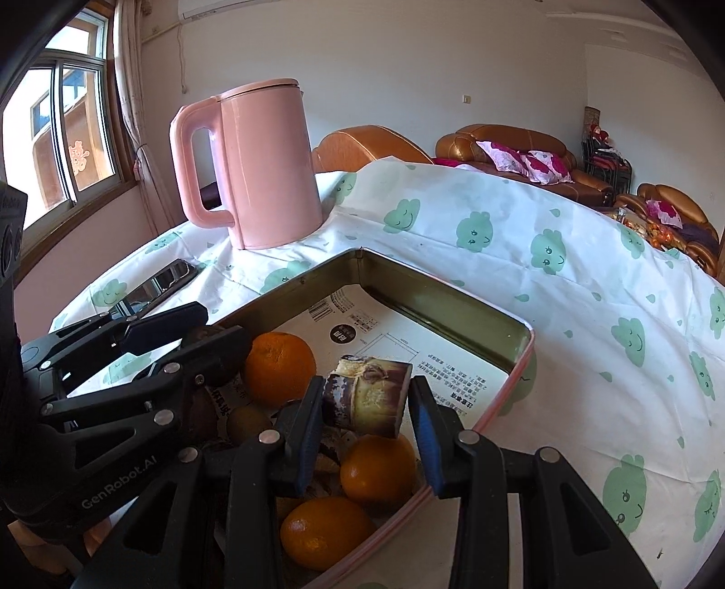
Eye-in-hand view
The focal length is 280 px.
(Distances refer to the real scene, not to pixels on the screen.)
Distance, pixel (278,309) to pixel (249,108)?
About 23.9 cm.
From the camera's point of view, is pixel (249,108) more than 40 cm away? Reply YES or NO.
NO.
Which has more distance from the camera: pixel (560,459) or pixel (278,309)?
Pixel (278,309).
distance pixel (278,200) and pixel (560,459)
About 35.2 cm.
